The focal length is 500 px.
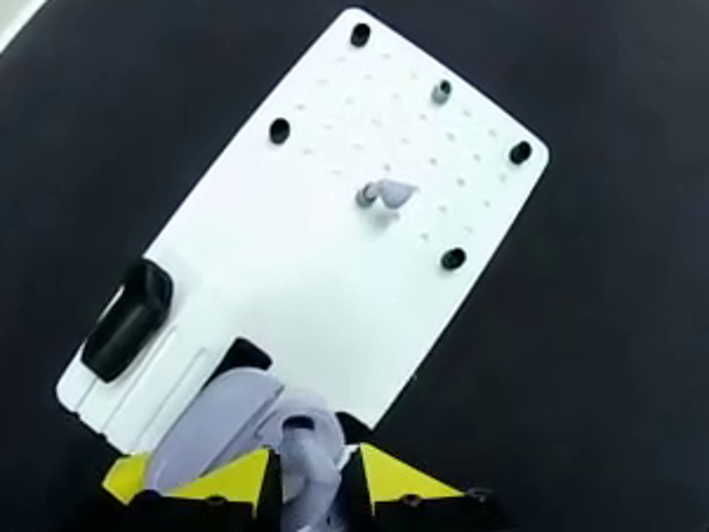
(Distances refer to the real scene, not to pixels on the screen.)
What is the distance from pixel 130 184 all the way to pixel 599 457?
0.342m

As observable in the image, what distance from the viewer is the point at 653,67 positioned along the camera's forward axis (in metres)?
0.326

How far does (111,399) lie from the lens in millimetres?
246

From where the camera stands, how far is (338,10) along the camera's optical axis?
0.291m

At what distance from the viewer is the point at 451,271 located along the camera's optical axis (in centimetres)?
27.8

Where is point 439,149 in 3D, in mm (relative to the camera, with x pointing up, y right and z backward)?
(68, 50, -284)

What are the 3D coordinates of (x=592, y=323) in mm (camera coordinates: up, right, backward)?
(-36, 154, -295)

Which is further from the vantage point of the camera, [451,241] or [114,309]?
[451,241]

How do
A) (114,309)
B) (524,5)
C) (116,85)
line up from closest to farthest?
(114,309) < (116,85) < (524,5)

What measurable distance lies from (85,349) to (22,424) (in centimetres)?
8.5

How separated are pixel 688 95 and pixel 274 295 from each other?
365mm

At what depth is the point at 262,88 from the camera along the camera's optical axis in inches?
10.98

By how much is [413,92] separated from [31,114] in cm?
24.1

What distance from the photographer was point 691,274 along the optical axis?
312 millimetres

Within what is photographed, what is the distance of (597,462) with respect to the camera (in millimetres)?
288

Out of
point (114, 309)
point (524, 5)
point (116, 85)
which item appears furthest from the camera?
point (524, 5)

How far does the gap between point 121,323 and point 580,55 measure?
0.346 m

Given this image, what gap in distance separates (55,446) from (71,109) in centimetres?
20.6

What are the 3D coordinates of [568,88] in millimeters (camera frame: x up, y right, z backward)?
(124, 150, -309)

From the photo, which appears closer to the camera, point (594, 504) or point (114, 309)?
point (114, 309)

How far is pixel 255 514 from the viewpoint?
0.083m

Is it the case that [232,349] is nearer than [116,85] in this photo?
Yes

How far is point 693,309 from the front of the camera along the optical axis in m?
0.310
